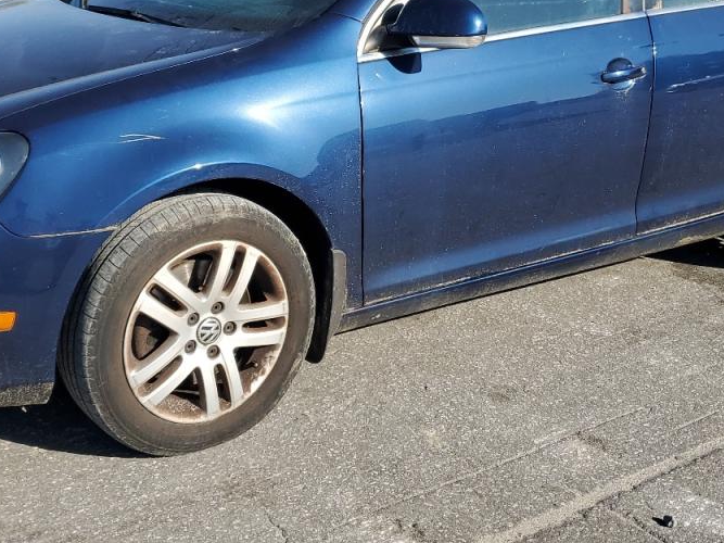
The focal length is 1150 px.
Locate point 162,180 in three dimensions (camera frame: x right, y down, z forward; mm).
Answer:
(-554, -251, 3163)

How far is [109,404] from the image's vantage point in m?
3.21

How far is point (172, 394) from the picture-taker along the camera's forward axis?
3.38 meters

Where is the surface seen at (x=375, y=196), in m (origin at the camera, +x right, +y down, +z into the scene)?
(0.04, -0.24, 3.60)

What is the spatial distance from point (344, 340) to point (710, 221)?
1601 mm

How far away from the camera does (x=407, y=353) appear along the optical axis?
4.21 meters

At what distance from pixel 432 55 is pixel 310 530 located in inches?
60.4

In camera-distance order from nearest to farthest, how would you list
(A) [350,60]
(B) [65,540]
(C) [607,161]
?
(B) [65,540] → (A) [350,60] → (C) [607,161]

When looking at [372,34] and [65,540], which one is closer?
[65,540]

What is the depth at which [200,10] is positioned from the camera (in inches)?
153

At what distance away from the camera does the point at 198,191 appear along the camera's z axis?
3.31 metres

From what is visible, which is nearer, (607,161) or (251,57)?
(251,57)

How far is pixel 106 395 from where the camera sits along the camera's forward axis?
3.20 m

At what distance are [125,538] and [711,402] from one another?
2013 millimetres

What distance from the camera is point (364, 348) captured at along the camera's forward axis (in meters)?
4.26

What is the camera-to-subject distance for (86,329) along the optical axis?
313 cm

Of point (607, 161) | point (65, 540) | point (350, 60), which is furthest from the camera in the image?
point (607, 161)

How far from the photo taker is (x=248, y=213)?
3.31m

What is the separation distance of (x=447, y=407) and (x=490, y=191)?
730 millimetres

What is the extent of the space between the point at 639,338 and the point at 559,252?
20.1 inches

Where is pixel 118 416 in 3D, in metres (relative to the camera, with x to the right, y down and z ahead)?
(-0.68, 0.40, 3.24)

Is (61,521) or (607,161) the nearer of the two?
(61,521)

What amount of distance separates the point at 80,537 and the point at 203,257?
83 cm
